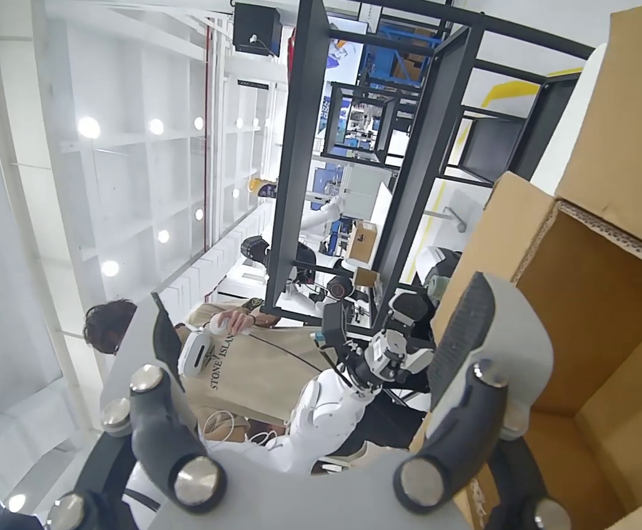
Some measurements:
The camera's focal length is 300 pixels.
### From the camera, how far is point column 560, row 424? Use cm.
31.1 cm

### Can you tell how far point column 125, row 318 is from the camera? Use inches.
41.4 in

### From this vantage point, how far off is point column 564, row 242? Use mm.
234 mm

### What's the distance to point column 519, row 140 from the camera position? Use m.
0.933 m

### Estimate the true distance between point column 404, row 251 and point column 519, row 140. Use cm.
60.2 cm

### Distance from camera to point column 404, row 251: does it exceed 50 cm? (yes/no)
yes

